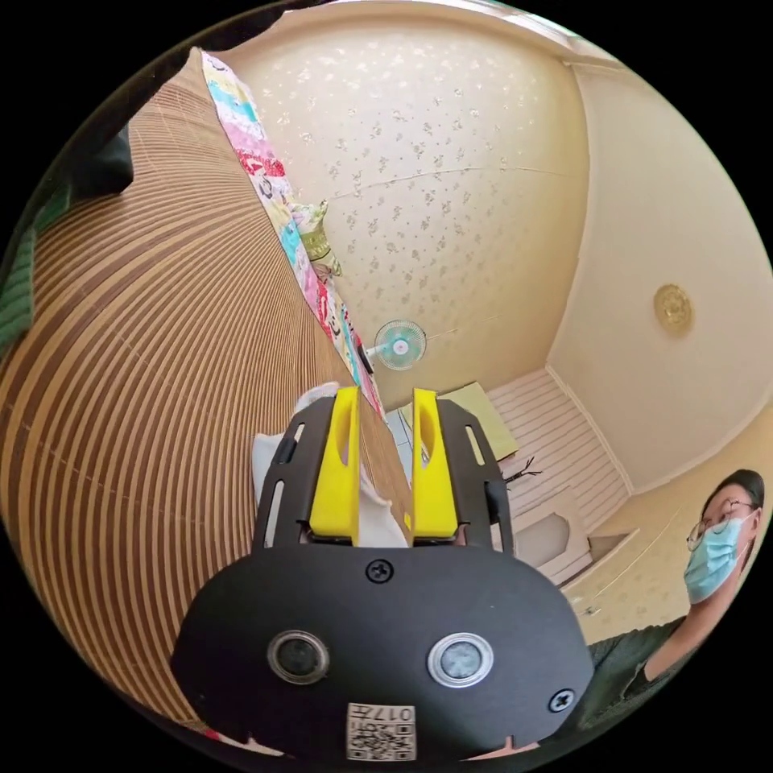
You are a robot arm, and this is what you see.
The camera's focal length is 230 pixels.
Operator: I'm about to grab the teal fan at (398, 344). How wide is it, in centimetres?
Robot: I'd say 44.6 cm.
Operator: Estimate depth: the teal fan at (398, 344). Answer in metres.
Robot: Depth: 1.955 m.
